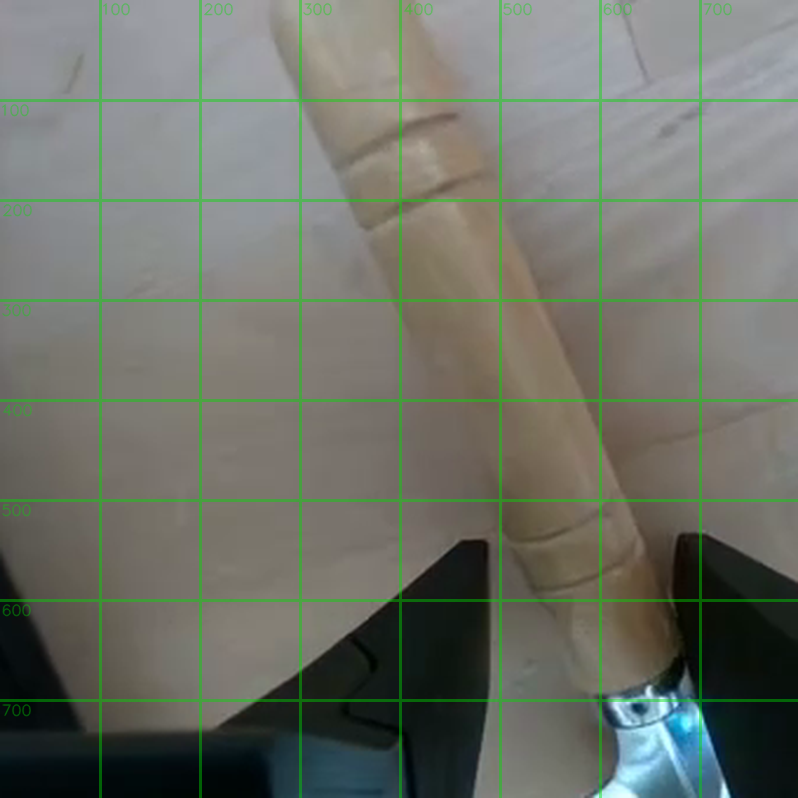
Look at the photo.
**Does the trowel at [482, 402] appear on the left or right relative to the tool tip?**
left

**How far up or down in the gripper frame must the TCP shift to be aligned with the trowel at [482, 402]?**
up 2.5 centimetres

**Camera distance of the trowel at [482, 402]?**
9.9 centimetres

